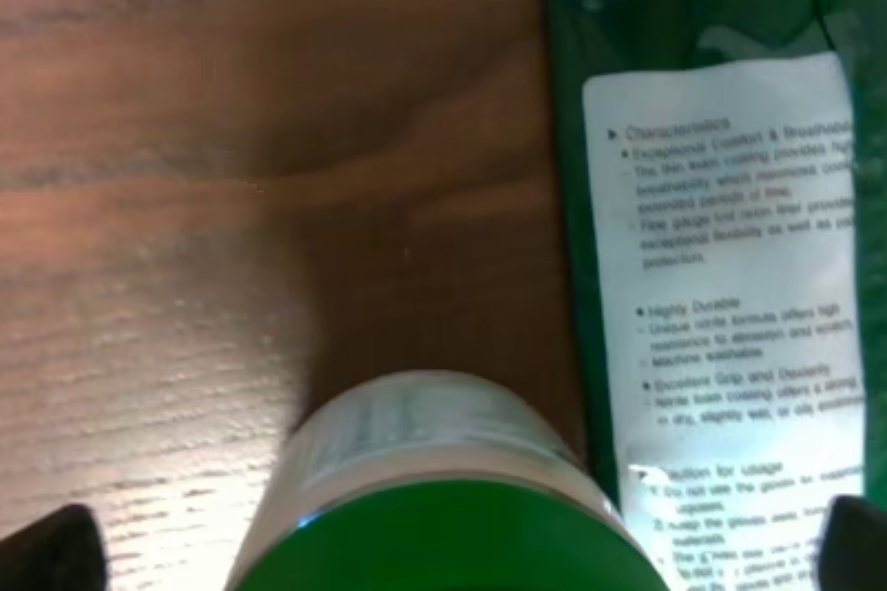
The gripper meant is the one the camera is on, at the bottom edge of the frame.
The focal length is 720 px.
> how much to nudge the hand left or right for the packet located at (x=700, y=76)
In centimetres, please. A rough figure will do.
right: 5 centimetres
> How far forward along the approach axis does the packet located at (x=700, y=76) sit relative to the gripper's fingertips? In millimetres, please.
77 millimetres
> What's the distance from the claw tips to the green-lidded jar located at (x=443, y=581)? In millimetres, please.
28 millimetres
